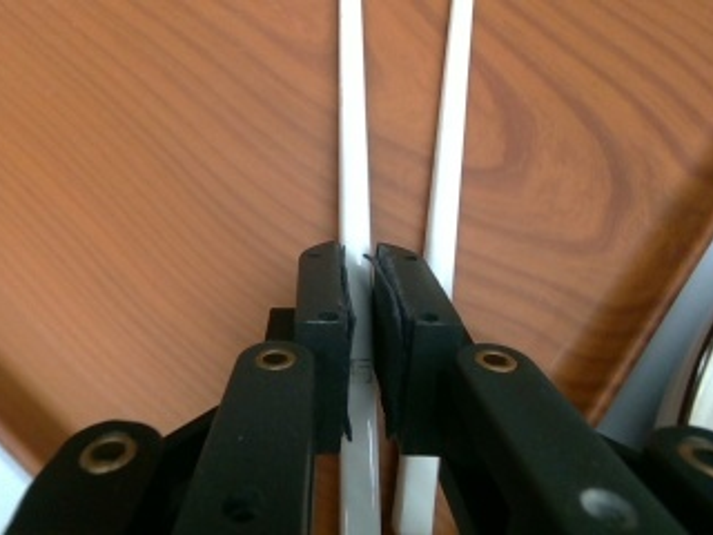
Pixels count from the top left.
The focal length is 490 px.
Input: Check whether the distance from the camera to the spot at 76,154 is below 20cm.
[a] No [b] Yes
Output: b
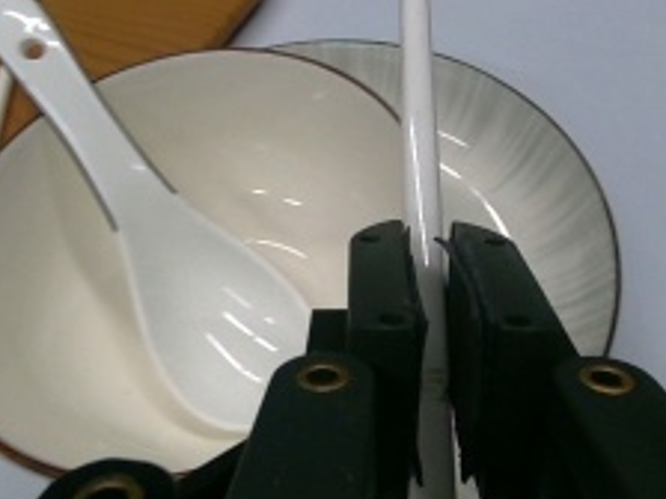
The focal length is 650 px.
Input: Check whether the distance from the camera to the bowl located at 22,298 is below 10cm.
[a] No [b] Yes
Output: a
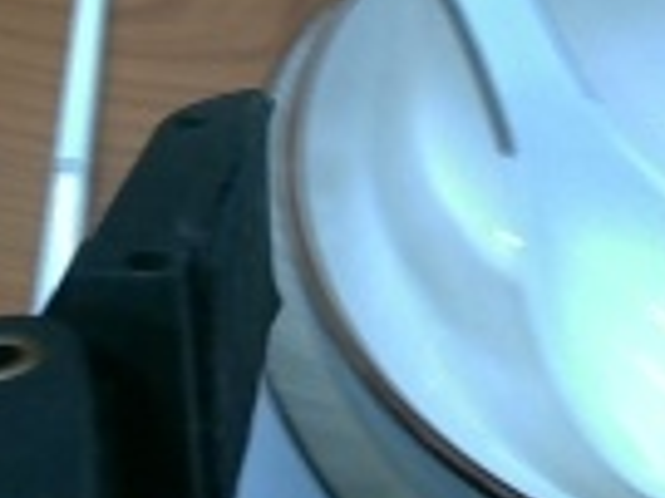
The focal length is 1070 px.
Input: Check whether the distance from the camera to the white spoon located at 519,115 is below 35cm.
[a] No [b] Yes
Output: b
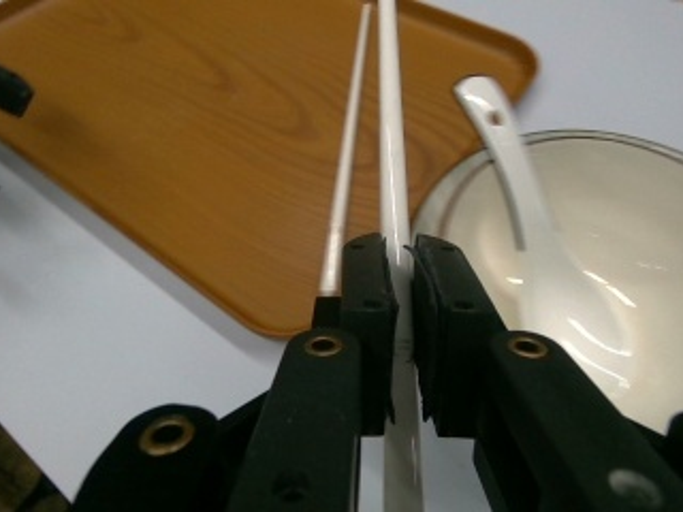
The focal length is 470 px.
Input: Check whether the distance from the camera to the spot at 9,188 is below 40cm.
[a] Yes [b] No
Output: a
